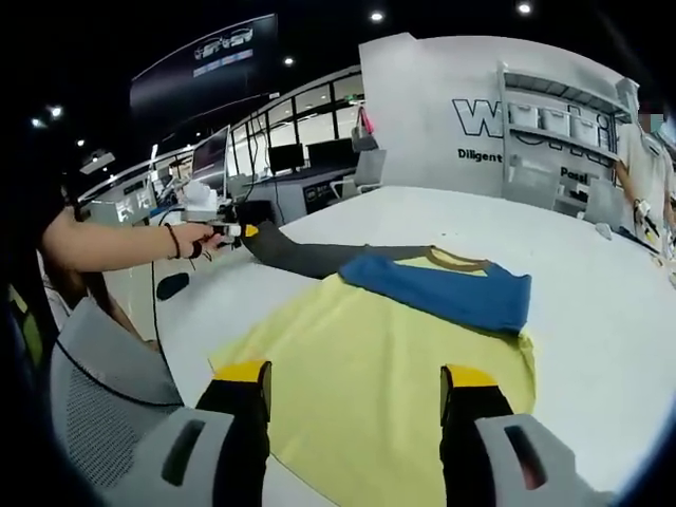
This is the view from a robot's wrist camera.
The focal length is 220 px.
Input: How far from the camera would you say the point at (x=406, y=241) is?
A. 1314 millimeters B. 496 millimeters C. 2139 millimeters D. 807 millimeters
Output: B
Input: Estimate the real-world distance between the point at (x=185, y=210) and the point at (x=365, y=94).
A. 2851 millimeters B. 1878 millimeters C. 1237 millimeters D. 4329 millimeters
Output: A
Input: Out of the point at (x=341, y=92) and the point at (x=365, y=94), which one is the farther away?
A. the point at (x=341, y=92) B. the point at (x=365, y=94)
Output: A
Input: What's the straight distance from the point at (x=364, y=244) over to the point at (x=204, y=389)?
A. 284 millimeters B. 414 millimeters C. 133 millimeters D. 194 millimeters
Output: B
